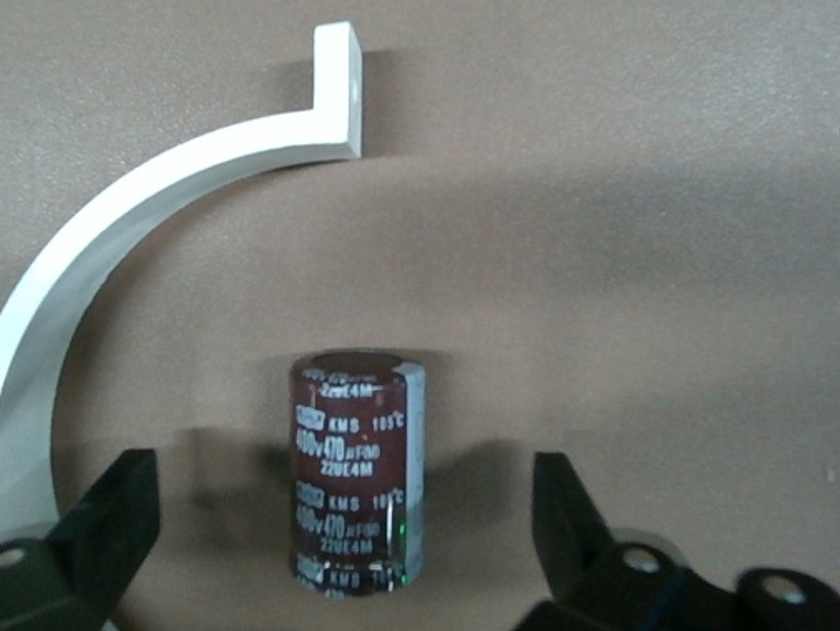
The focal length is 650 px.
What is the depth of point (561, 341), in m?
0.156
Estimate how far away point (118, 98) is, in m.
0.156
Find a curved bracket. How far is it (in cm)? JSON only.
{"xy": [58, 298], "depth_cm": 14.0}
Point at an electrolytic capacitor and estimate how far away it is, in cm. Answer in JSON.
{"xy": [356, 470], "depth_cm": 13.1}
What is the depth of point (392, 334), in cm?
15.7
